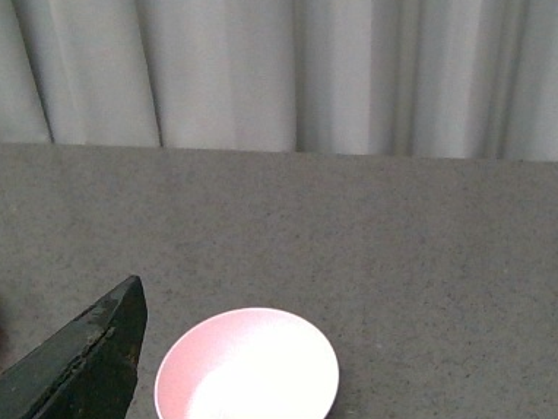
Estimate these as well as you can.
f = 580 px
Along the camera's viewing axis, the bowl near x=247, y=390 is 446 mm out.
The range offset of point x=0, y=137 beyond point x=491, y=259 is 235 mm.
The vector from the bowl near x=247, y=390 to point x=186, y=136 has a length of 402 mm.
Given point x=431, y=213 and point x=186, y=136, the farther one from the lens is point x=186, y=136.
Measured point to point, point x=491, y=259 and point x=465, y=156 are 212 mm apart.
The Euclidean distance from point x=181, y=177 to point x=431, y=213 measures 291 mm.
